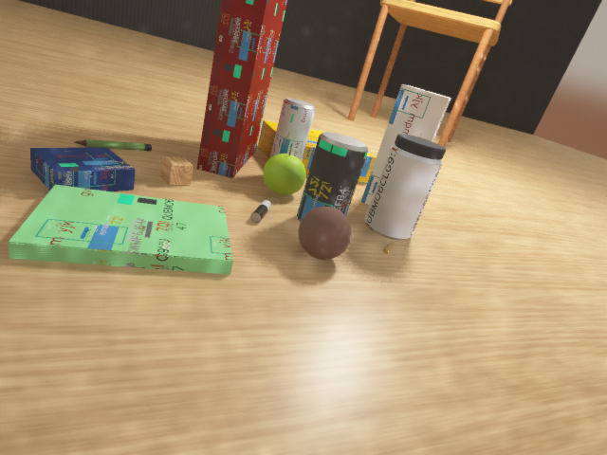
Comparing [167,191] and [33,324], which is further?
[167,191]

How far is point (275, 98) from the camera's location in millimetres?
1606

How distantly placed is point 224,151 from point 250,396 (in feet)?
1.370

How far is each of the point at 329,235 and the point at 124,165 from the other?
0.879ft

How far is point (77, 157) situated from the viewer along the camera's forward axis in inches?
17.75

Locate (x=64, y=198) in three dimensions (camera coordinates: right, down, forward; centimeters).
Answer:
(-24.2, -2.9, 38.5)

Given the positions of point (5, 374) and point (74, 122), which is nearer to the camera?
point (5, 374)

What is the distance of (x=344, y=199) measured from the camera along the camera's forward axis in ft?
1.611

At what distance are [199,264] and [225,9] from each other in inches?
14.22

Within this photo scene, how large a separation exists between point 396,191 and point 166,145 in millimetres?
407

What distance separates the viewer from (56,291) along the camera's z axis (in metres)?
0.289

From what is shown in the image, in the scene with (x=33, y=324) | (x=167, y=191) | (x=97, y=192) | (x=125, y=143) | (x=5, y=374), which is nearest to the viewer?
(x=5, y=374)

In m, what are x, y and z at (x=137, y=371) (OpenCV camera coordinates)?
(-0.107, 0.092, 0.245)

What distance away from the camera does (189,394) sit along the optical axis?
240 mm

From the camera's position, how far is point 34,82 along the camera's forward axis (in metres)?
0.814

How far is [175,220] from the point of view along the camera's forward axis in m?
0.405

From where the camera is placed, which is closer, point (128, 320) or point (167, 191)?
point (128, 320)

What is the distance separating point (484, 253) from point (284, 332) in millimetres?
416

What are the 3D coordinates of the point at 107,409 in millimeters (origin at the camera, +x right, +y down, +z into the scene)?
(-112, 104, 218)

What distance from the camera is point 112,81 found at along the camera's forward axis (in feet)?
3.424

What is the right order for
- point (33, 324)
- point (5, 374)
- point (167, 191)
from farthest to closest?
point (167, 191) > point (33, 324) > point (5, 374)

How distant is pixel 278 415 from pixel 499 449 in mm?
157

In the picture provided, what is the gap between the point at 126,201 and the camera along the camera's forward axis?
41.4cm
